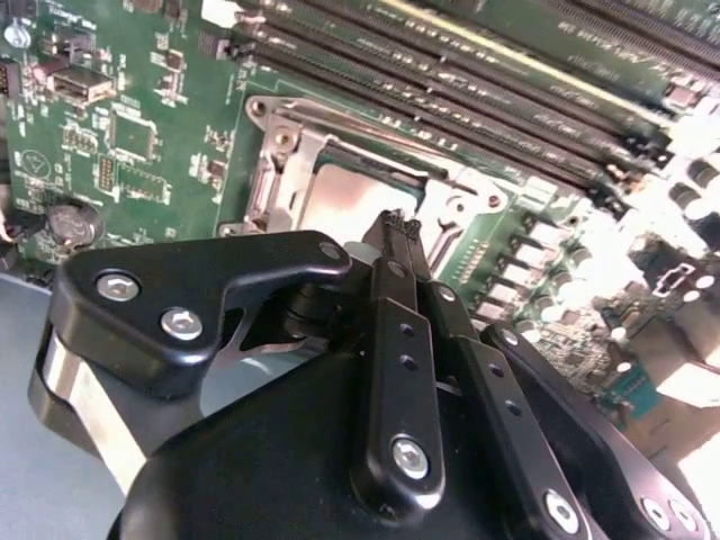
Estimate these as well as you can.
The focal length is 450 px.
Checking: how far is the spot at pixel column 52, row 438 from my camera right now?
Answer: About 165 mm.
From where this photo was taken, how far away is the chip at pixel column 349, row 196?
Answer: Roughly 168 mm from the viewpoint.
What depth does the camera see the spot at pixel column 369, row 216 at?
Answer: 172 mm, roughly.
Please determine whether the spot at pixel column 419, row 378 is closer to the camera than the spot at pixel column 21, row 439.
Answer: Yes
